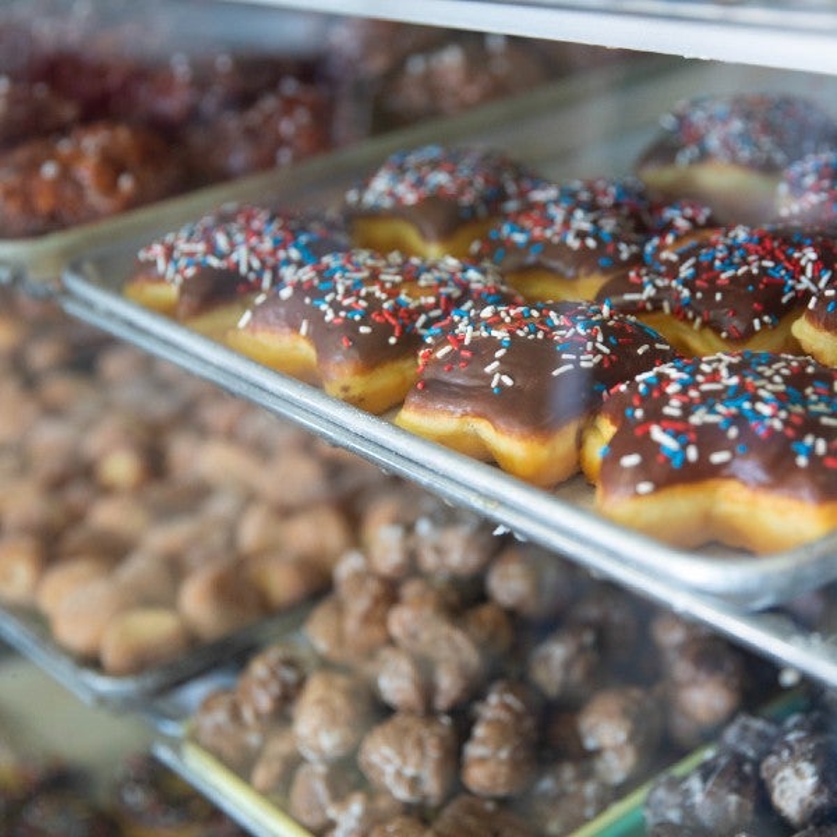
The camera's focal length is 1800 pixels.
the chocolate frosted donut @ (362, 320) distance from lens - 60 cm.
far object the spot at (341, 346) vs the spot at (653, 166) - The spot at (653, 166).
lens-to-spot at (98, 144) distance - 81 cm.
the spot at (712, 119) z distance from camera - 75 cm.
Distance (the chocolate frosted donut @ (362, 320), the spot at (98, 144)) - 26 cm.
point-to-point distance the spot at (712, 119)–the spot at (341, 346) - 23 cm.
